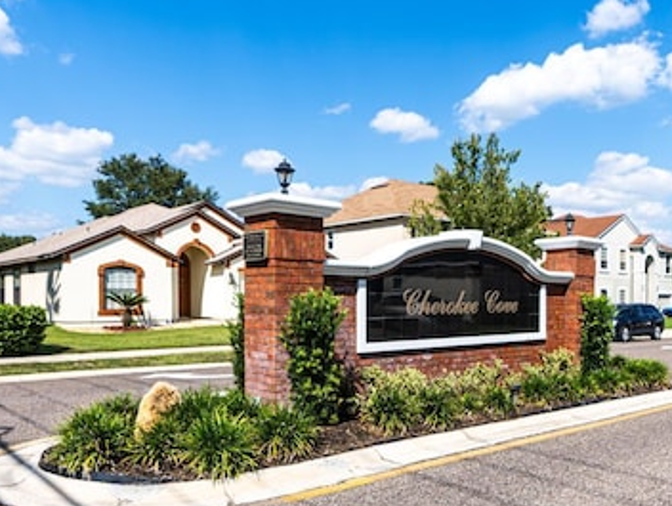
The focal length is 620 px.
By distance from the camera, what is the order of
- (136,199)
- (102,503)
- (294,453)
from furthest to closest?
(136,199) → (294,453) → (102,503)

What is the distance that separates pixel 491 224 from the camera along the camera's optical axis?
2106 centimetres

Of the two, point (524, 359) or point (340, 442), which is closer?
point (340, 442)

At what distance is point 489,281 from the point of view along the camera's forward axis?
10.4m

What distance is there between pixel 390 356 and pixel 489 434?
6.49 ft

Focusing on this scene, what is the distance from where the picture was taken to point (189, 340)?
2264 centimetres

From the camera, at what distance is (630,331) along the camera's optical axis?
26.4m

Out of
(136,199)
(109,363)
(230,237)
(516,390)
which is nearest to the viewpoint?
(516,390)

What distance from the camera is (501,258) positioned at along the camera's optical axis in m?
10.5

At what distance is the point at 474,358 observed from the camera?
10.1 m

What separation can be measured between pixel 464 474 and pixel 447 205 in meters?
16.9

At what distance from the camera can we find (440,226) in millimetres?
23575

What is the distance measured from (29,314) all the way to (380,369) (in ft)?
43.1

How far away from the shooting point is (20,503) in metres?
5.70

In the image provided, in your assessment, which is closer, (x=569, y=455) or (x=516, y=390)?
(x=569, y=455)

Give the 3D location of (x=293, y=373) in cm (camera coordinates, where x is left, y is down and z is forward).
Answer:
(51, 150, 774)

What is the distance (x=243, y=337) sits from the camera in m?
8.87

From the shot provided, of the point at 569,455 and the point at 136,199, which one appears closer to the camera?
the point at 569,455

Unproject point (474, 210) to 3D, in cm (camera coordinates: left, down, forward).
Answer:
(-484, -144, 2139)

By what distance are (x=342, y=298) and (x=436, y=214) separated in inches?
742

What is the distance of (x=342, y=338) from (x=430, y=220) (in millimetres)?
14967

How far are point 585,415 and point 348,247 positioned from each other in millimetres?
27274

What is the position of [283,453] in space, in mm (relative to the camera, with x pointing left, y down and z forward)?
(560, 2191, 6736)
